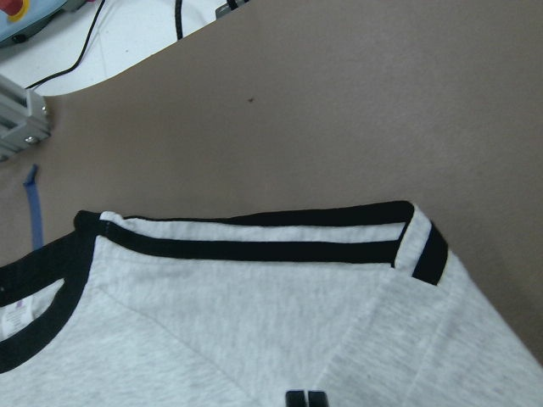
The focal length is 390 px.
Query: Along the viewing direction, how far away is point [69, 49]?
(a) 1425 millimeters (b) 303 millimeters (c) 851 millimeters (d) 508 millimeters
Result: d
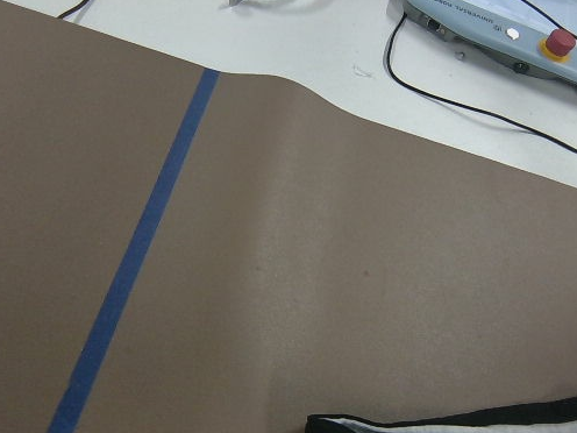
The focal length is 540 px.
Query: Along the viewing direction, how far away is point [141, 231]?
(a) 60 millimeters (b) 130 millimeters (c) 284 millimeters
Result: c
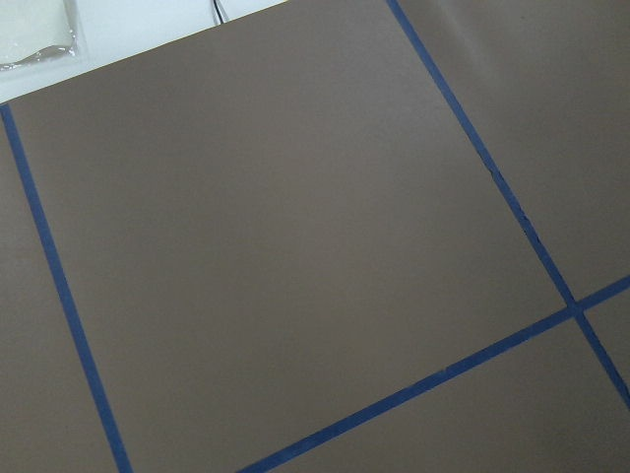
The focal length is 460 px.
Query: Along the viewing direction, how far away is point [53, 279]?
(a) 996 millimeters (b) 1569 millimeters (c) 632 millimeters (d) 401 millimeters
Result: d
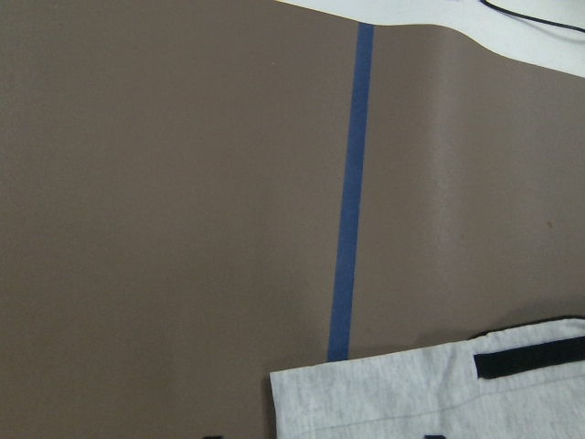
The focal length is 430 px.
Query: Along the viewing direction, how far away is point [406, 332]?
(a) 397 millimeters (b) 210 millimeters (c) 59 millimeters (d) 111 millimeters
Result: b
